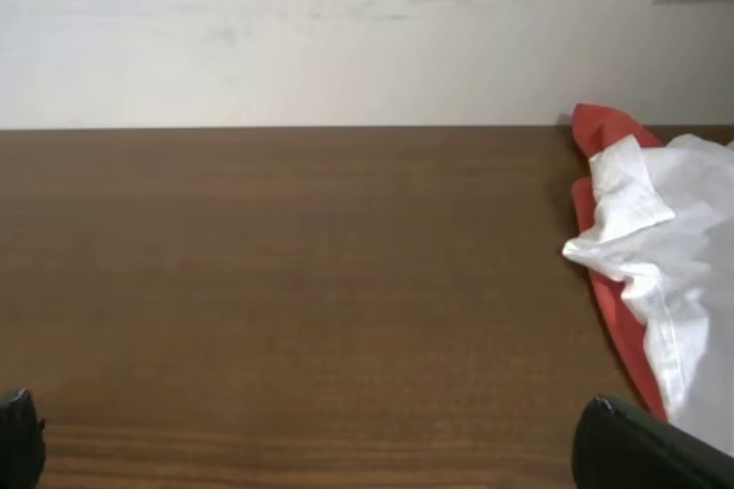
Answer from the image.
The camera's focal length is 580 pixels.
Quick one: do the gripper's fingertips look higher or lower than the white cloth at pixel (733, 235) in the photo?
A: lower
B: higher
A: lower
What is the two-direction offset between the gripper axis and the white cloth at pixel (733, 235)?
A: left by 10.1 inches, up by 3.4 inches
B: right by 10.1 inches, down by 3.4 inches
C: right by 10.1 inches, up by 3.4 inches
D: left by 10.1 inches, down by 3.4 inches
B: right by 10.1 inches, down by 3.4 inches
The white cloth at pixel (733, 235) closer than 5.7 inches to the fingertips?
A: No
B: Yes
A: No
